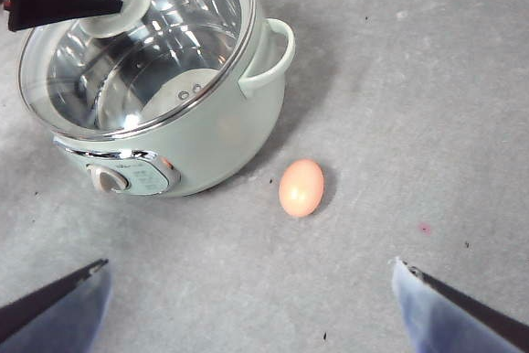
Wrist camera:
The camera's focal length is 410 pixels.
Operator: In which direction, left or right, would the knob travel across the frame if it were taken away from the middle?
Options: left | right
Robot: left
Operator: After a quarter turn clockwise of the image, which of the egg near (302, 180) or the lid lies closer to the right edge?
Options: the lid | the egg
Robot: the lid
Operator: Reading the image from its top edge downward, does the lid come after the knob?
Options: yes | no
Robot: no
Operator: A point further along the ray from the egg near (302, 180) past the knob lies on which side of the knob, right or left?
Options: right | left
Robot: left
Operator: Were the lid moved across to the gripper's other side, would it appear left of the gripper in the image?
Options: no | yes
Robot: no
Operator: To push the lid toward the egg near (302, 180), should I put my hand on the left or right side of the lid, as seen from the camera?
Options: left | right
Robot: left
